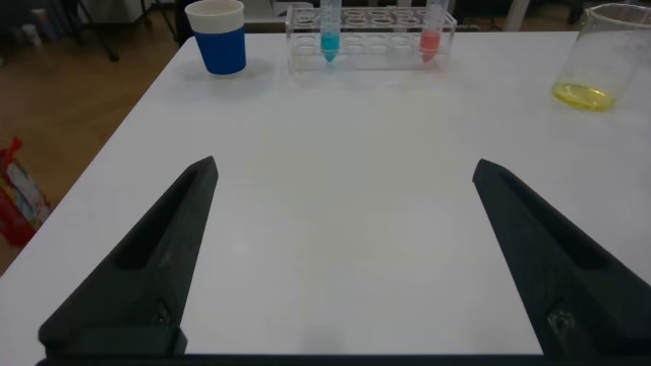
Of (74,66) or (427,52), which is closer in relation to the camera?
(427,52)

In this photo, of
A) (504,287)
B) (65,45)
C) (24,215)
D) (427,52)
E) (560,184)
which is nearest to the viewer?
(504,287)

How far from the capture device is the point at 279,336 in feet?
0.715

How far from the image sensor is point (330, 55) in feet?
1.580

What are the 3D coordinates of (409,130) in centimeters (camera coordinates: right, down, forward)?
(10.5, -6.0, 38.5)

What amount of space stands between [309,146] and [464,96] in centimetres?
23.7

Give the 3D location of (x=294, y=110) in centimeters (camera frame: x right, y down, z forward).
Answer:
(-3.2, -9.0, 41.6)

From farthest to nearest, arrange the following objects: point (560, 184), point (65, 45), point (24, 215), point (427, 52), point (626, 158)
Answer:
point (65, 45)
point (24, 215)
point (427, 52)
point (626, 158)
point (560, 184)

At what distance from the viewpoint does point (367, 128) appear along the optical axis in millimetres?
388

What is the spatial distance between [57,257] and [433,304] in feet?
0.963

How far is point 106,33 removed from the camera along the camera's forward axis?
2.661 meters

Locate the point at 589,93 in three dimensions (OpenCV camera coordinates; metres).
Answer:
(0.333, -0.110, 0.402)

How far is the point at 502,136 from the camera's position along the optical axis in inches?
14.89

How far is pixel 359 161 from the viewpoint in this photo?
0.346 metres

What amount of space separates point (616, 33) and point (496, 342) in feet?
1.208

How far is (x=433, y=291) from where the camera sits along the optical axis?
0.240 m

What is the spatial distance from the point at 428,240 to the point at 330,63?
34.1 centimetres

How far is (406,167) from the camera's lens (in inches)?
13.35

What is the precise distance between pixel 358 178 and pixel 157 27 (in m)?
3.083

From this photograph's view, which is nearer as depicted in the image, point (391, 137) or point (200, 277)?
point (200, 277)

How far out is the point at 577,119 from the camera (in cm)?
40.3

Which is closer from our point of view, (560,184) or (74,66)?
(560,184)

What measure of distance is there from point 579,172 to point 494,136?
0.089 m
